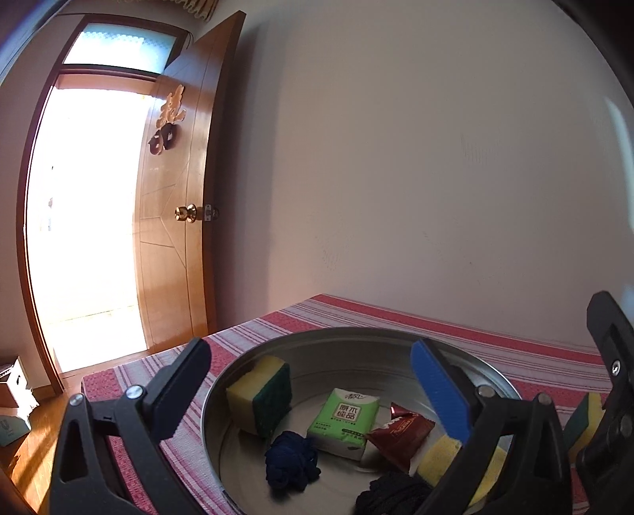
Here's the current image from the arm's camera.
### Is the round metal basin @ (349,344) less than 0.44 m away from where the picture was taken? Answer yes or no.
yes

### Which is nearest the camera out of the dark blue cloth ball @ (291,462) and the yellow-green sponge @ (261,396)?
The dark blue cloth ball is closer.

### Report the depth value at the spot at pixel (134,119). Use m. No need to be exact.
1.26 m, roughly.

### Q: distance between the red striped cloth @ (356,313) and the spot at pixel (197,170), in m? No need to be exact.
Just about 0.68 m.

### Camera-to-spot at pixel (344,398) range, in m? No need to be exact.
I'd say 0.20 m.

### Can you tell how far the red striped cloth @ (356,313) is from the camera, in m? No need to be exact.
Its depth is about 0.52 m.

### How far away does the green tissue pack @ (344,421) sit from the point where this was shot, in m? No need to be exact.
I'd estimate 0.17 m.

